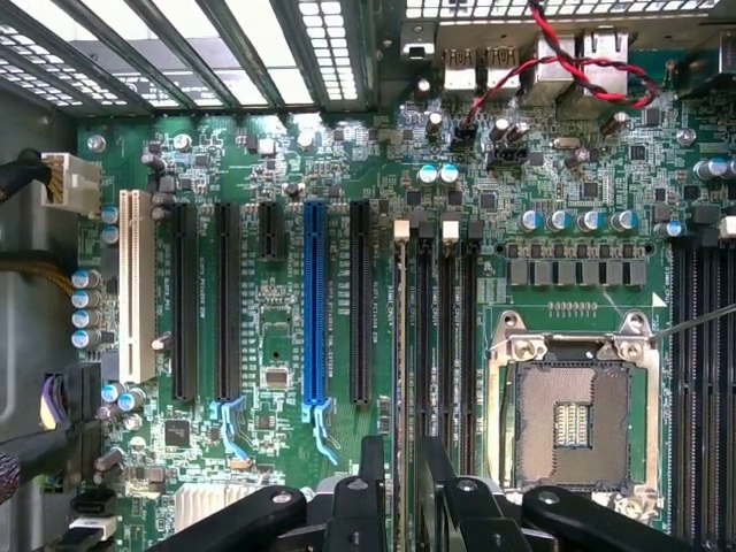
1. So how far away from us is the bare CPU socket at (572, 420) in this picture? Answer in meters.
0.202
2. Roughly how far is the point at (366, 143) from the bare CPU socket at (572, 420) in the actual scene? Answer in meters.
0.157
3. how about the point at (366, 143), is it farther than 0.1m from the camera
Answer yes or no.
yes
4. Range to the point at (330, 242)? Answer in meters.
0.209
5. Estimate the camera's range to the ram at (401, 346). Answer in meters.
0.205
